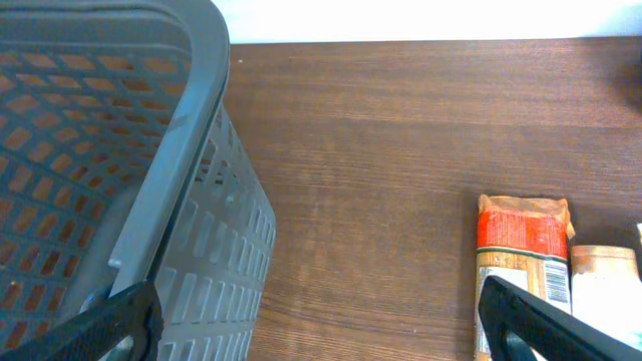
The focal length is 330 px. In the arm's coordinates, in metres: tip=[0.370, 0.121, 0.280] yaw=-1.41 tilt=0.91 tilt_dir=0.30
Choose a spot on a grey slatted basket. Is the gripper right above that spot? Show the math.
Grey slatted basket: at (107, 138)
Going straight down, the gripper lands at: (366, 324)
Gap right in the image ≈ -0.267 m
Gap up in the image ≈ 0.180 m
Image right, in the arm's axes = (cos(yaw), sin(yaw)) = (cos(-1.41), sin(-1.41)) = (0.160, -0.987)
Image up, in the arm's axes = (-sin(yaw), cos(yaw)) = (0.987, 0.160)
Move = gap right * image right + gap up * image up = -0.267 * (0.160, -0.987) + 0.180 * (0.987, 0.160) = (0.135, 0.292) m
Target = tip + move = (0.370, 0.121) + (0.135, 0.292) = (0.505, 0.413) m
Length of the move = sqrt(0.135^2 + 0.292^2) = 0.322 m
Lined up (within 0.02 m)? 0.322 >= 0.02, so no
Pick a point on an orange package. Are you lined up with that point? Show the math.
Orange package: at (525, 227)
Going straight down, the gripper lands at: (366, 324)
Gap right in the image ≈ 0.170 m
Gap up in the image ≈ 0.093 m
Image right, in the arm's axes = (cos(yaw), sin(yaw)) = (cos(-1.41), sin(-1.41)) = (0.160, -0.987)
Image up, in the arm's axes = (-sin(yaw), cos(yaw)) = (0.987, 0.160)
Move = gap right * image right + gap up * image up = 0.170 * (0.160, -0.987) + 0.093 * (0.987, 0.160) = (0.119, -0.153) m
Target = tip + move = (0.370, 0.121) + (0.119, -0.153) = (0.489, -0.032) m
Length of the move = sqrt(0.119^2 + (-0.153)^2) = 0.194 m
Lined up (within 0.02 m)? 0.194 >= 0.02, so no
